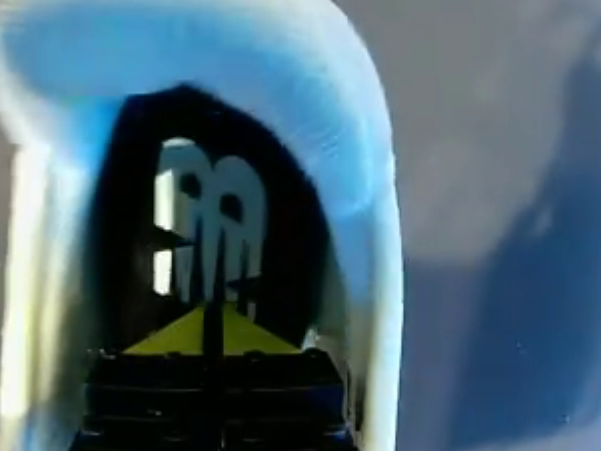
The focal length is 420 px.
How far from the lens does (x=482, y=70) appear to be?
0.157 metres

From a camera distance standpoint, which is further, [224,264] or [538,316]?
[538,316]

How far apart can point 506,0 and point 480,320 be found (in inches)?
5.46

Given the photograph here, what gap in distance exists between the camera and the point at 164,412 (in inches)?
2.82

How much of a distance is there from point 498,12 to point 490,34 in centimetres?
1.3

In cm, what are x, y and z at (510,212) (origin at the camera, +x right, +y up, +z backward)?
(8.9, 0.2, -16.3)

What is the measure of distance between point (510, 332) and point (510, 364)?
0.016 meters

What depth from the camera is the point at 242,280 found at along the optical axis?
0.113m

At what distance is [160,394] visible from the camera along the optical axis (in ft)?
0.242

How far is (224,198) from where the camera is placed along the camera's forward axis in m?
0.108

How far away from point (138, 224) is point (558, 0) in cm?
21.2

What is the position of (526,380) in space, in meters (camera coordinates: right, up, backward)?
(0.110, -0.077, -0.172)

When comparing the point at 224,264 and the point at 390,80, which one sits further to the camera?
the point at 390,80

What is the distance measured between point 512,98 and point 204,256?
5.54 inches

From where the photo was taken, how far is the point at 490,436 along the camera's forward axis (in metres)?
0.172

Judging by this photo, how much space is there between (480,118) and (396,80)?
0.040 metres

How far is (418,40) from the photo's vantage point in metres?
0.152

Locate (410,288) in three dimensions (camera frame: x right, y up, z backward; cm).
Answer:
(4.3, -2.5, -16.0)

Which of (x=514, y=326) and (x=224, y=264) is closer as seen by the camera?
(x=224, y=264)

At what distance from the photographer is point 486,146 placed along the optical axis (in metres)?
0.159

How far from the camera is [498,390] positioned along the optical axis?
0.170 meters
